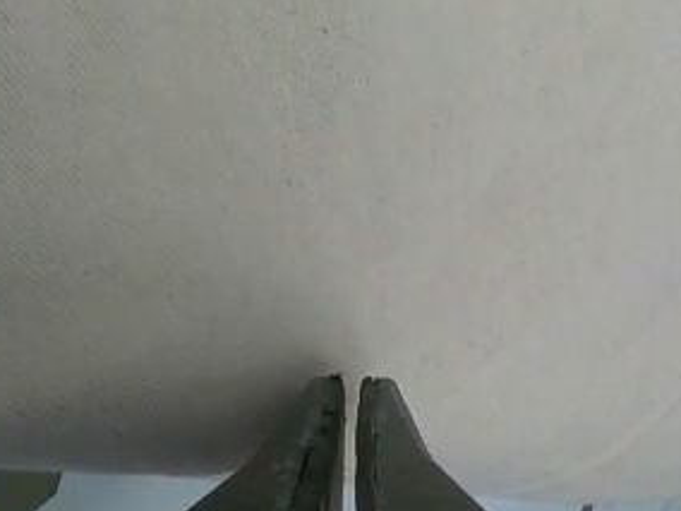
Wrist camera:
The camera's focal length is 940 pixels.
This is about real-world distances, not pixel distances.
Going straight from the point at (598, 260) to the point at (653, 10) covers 6.1cm.
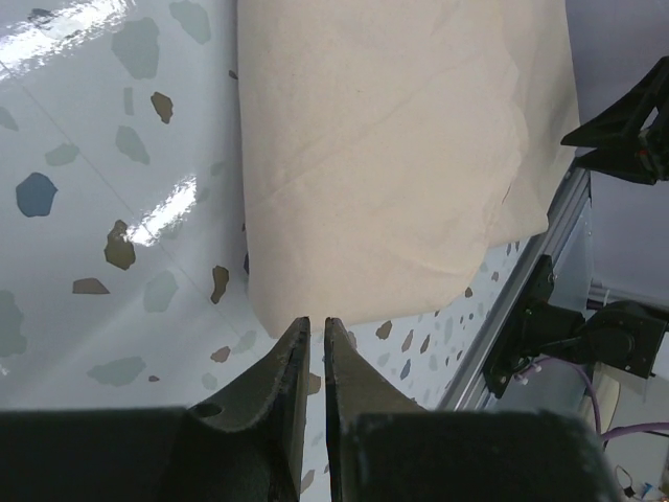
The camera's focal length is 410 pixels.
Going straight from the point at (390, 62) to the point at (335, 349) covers 17.5cm.
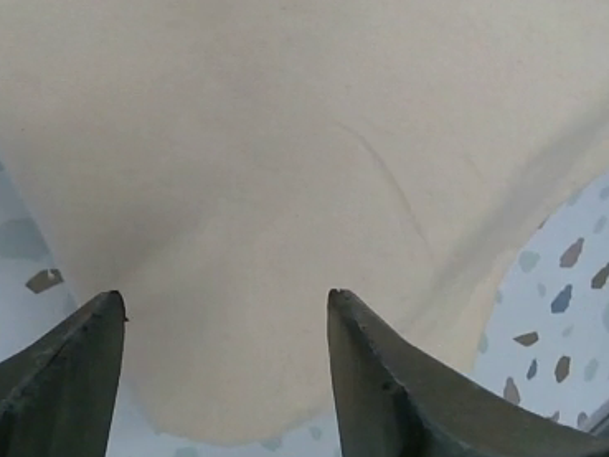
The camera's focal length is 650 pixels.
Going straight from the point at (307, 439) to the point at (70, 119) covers 19.4cm.
